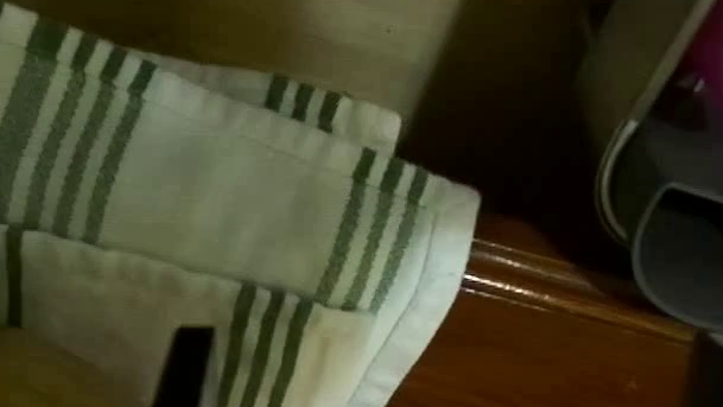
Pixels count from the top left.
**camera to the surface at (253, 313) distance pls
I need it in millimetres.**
around 341 millimetres

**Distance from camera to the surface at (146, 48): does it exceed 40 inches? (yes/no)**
no

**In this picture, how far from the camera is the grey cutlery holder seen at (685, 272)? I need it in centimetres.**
around 34.7 centimetres

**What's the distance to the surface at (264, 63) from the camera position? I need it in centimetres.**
around 46.2 centimetres

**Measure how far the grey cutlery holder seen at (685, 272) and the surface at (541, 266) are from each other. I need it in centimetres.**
around 5.3 centimetres

